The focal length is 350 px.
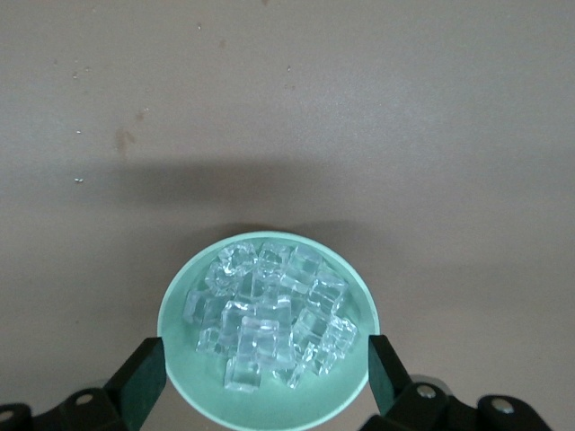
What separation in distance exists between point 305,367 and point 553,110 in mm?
247

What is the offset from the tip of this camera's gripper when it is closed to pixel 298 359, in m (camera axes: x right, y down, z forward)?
(0.017, 0.041, 0.080)

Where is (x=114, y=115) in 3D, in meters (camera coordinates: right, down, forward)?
(-0.120, -0.070, 0.237)

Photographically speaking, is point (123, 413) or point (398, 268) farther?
point (398, 268)

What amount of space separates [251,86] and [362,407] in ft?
0.852

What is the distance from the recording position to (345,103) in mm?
235

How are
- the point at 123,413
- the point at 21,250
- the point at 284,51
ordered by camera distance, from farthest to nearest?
the point at 21,250, the point at 284,51, the point at 123,413

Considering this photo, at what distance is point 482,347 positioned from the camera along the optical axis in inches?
10.57

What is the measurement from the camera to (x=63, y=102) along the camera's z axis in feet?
0.772

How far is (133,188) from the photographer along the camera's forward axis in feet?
0.809

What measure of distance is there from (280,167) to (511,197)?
16.6 centimetres

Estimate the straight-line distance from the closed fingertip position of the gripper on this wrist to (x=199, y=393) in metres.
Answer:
0.097

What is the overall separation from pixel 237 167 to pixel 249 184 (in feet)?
0.047

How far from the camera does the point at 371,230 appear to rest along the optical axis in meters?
0.251

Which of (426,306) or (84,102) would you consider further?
(426,306)

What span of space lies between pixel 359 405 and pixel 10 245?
29.5 centimetres

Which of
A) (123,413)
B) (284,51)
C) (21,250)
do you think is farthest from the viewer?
(21,250)

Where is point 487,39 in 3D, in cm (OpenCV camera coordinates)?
(13.0, -11.7, 22.7)

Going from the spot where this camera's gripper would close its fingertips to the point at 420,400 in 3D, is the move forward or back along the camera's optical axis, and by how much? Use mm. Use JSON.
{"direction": "back", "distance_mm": 64}

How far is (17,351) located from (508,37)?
16.68 inches

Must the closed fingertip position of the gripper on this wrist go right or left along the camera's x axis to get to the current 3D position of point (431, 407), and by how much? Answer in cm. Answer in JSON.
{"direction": "right", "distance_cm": 5.1}

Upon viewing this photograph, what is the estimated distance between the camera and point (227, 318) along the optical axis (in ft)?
0.784

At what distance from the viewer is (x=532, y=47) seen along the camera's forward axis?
228 mm

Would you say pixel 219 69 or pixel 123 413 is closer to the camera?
pixel 123 413

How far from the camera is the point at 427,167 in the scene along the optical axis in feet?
0.798

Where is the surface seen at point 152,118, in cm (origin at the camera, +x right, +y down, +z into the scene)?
(-9.4, -6.8, 23.7)

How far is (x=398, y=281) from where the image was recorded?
0.259 m
